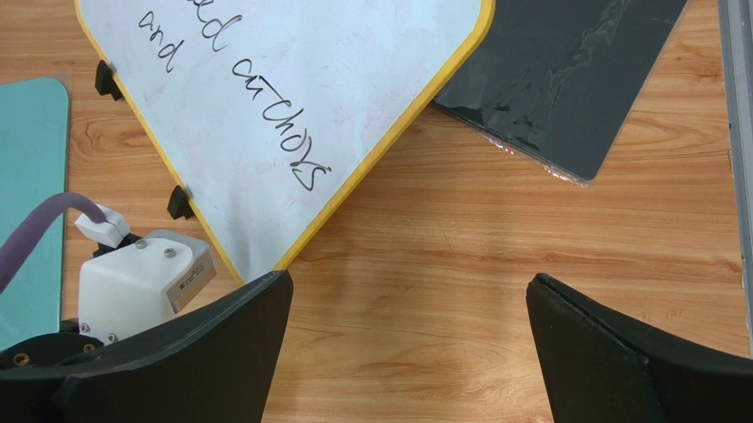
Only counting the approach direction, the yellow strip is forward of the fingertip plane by 12 cm.
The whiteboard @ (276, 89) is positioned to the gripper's left.
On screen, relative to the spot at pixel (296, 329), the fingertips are higher.
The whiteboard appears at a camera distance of 28 cm.
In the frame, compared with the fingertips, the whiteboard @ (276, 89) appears higher.
